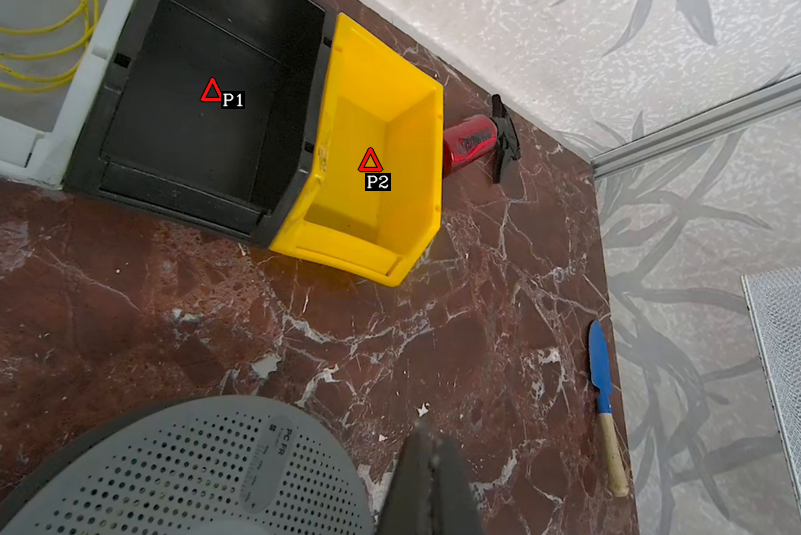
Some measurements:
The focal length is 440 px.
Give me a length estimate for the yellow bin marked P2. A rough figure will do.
183 mm
